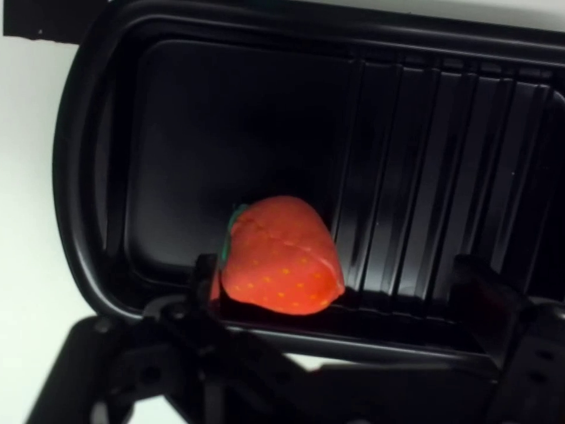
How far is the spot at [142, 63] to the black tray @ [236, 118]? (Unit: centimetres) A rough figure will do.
5cm.
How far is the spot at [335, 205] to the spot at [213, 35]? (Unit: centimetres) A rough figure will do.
10cm.
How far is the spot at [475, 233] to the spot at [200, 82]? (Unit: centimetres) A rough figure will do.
16cm.
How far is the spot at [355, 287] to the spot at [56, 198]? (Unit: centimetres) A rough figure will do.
15cm.
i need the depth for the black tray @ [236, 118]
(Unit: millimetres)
208mm.
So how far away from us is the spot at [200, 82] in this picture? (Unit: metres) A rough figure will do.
0.20m.
